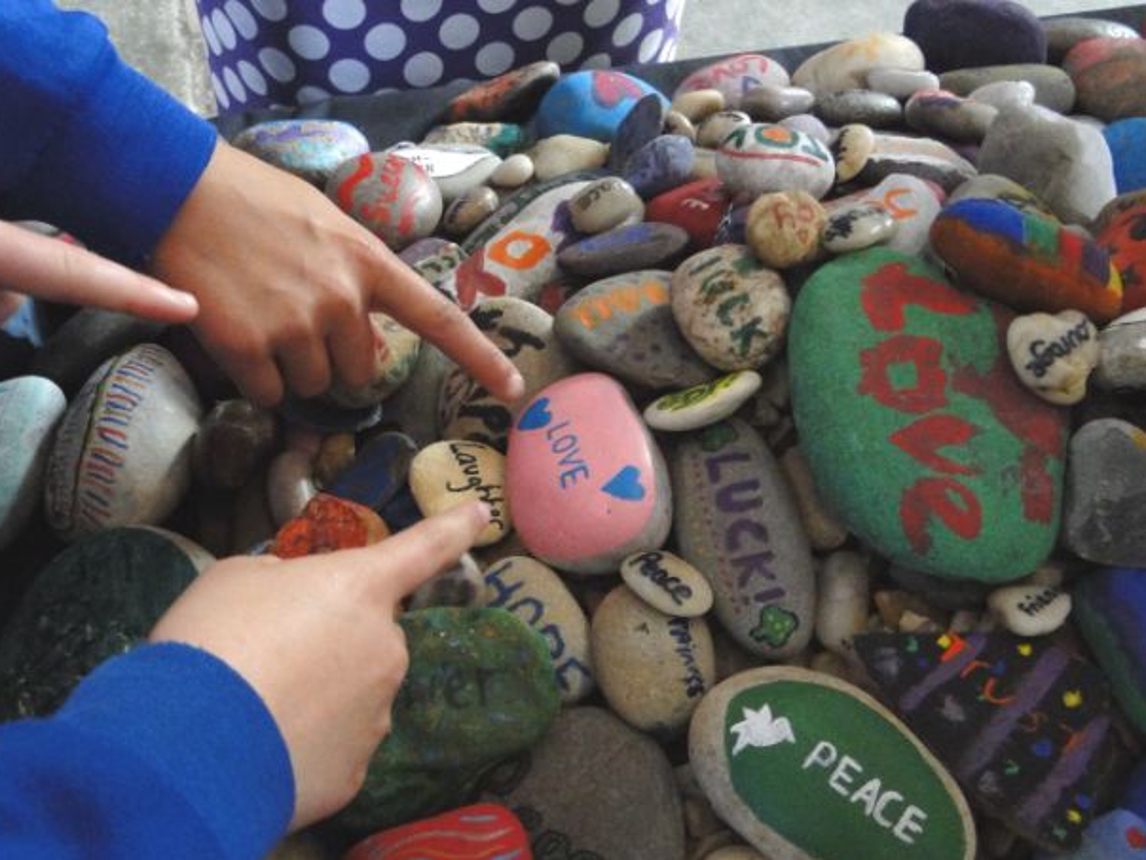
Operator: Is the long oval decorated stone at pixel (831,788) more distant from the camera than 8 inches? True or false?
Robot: True
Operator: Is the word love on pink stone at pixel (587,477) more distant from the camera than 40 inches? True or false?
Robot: False
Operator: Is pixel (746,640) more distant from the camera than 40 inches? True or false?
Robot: False
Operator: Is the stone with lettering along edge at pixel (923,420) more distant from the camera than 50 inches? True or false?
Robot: False
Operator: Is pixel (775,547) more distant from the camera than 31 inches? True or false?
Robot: False
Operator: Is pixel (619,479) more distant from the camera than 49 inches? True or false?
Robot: False
